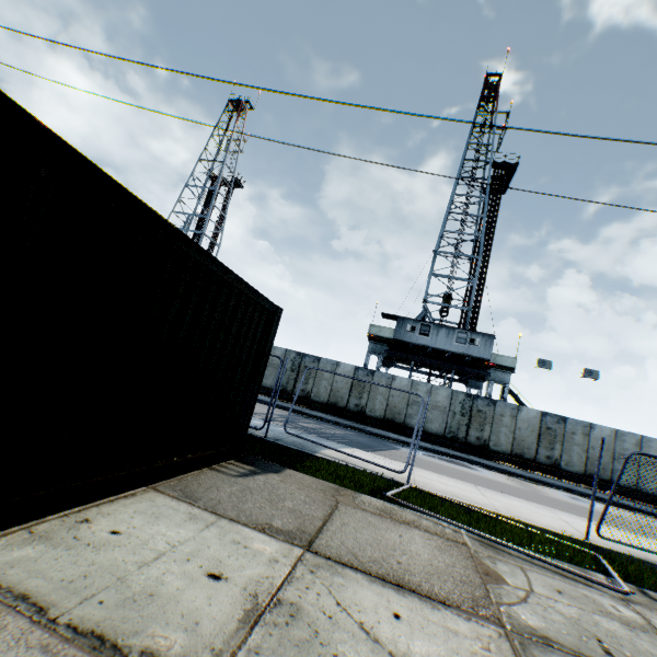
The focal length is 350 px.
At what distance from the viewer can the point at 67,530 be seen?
119 inches

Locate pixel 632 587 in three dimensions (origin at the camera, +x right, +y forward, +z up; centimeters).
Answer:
(457, 524, -390)

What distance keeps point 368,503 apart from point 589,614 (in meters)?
3.06

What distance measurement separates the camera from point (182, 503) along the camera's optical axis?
4.14 meters

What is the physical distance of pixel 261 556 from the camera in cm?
341

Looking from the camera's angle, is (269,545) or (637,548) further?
(637,548)

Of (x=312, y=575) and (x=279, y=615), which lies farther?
(x=312, y=575)

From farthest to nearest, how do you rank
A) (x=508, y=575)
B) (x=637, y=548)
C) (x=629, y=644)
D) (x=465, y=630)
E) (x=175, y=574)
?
1. (x=637, y=548)
2. (x=508, y=575)
3. (x=629, y=644)
4. (x=465, y=630)
5. (x=175, y=574)

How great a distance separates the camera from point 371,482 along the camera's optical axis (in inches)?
289

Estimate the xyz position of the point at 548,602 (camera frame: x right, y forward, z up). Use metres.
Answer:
(2.52, 4.02, -3.16)

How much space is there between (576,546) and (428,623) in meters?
5.30

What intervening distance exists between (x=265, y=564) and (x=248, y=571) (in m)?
0.22

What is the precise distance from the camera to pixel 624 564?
636 centimetres

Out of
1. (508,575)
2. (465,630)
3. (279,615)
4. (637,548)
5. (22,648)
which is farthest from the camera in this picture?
(637,548)

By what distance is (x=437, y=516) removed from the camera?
5.99m

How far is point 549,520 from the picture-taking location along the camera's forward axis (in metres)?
8.32

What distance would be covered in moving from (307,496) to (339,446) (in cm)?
579

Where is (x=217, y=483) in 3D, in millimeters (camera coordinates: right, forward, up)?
(-1595, 5070, -2241)

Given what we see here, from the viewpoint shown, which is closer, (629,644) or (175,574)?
(175,574)

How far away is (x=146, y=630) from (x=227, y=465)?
3883mm

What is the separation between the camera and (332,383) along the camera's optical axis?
2281 centimetres

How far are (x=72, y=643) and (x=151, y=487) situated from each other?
96.9 inches

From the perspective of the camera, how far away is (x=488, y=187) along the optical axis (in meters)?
31.6
